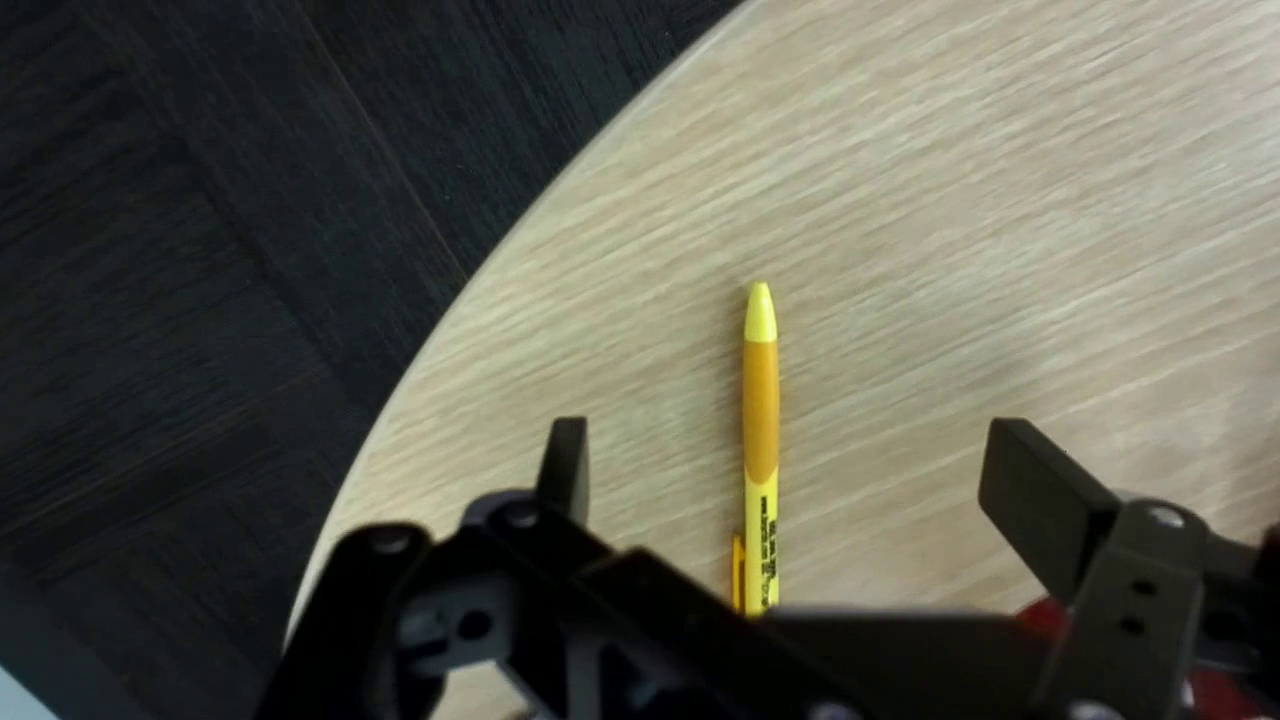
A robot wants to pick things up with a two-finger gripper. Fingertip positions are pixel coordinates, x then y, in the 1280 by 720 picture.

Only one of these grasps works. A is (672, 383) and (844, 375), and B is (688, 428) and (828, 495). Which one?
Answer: A

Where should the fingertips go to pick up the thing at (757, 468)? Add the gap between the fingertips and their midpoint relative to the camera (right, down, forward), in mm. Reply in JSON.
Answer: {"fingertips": [[711, 453], [808, 452]], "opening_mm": 30, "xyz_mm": [35, 28, 227]}

